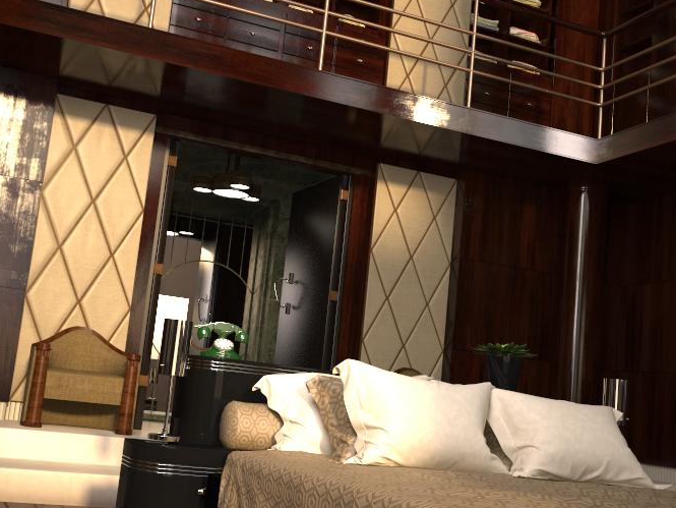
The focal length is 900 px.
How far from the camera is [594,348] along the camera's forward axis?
19.4 ft

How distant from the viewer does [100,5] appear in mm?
5332

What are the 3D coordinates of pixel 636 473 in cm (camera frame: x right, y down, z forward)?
(91, 67, 279)

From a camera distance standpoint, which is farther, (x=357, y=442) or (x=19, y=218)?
(x=19, y=218)

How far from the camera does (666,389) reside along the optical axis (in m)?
5.99

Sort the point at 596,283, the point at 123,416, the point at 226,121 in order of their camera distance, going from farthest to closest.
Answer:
the point at 596,283 → the point at 226,121 → the point at 123,416

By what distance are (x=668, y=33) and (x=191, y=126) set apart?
3301 mm

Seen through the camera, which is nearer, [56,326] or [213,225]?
[56,326]

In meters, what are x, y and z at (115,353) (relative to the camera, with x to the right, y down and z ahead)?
(-1.23, 0.55, 4.94)

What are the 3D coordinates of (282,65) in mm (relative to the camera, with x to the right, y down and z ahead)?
(-308, -1031, 4946)

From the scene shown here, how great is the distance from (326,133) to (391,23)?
1041mm

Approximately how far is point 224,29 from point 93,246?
164 centimetres

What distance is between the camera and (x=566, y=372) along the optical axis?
19.3ft

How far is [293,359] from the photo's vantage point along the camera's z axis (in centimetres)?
622

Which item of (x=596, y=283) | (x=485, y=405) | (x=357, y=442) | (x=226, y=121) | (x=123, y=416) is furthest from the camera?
(x=596, y=283)

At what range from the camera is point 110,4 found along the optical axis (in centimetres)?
534

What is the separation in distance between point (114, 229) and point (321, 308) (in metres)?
1.50

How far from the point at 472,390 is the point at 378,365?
10.1 ft

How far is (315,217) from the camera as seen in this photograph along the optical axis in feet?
20.6

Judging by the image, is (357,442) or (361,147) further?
(361,147)

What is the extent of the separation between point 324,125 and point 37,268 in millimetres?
1886

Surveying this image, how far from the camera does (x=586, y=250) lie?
6.00m

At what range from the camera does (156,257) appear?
5.47m
